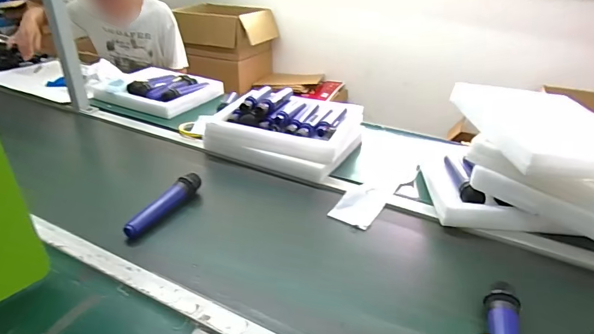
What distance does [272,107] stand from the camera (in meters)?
1.062

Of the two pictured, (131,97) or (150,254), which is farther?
(131,97)

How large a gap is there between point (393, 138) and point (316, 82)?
165.5 centimetres

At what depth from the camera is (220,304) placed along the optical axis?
62.6cm

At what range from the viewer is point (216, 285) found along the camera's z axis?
663mm

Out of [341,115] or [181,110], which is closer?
[341,115]

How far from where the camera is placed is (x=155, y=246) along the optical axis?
74.2 centimetres

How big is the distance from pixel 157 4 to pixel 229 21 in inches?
33.25

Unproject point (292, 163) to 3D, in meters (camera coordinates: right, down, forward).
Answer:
(-0.010, -0.007, 0.956)

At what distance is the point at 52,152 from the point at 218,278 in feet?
2.406

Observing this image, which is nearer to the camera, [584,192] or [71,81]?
[584,192]

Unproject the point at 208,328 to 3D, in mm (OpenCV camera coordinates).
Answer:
(-128, 235, 579)

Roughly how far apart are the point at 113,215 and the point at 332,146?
63.4 centimetres

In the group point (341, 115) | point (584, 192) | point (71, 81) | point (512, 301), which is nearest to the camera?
point (512, 301)

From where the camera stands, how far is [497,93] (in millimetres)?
942

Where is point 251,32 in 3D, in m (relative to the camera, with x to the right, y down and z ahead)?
(-0.290, -0.865, 2.560)

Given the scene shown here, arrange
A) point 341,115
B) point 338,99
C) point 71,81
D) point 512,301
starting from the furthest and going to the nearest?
point 338,99 > point 71,81 > point 341,115 > point 512,301

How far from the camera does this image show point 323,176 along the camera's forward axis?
3.031 ft

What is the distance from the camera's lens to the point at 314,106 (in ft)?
3.791

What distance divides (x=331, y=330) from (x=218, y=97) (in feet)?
3.292

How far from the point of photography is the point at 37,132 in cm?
112.6

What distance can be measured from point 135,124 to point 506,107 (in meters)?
0.987

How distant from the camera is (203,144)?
41.57 inches
